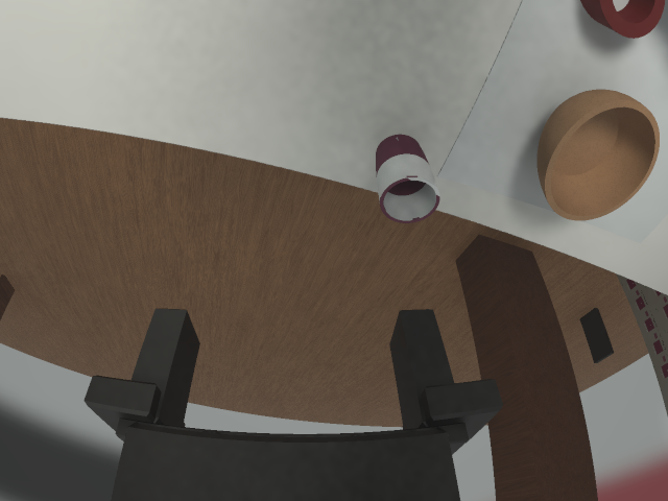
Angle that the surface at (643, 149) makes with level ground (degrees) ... 80
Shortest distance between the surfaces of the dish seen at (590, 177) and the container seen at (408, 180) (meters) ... 0.061
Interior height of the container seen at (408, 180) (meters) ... 0.037
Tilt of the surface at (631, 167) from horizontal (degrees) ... 76
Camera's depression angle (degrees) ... 40
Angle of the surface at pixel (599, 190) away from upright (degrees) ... 19
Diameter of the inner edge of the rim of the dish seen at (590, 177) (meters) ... 0.076
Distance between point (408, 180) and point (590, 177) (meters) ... 0.139
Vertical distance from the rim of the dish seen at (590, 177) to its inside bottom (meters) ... 0.028
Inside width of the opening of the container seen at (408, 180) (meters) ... 0.027
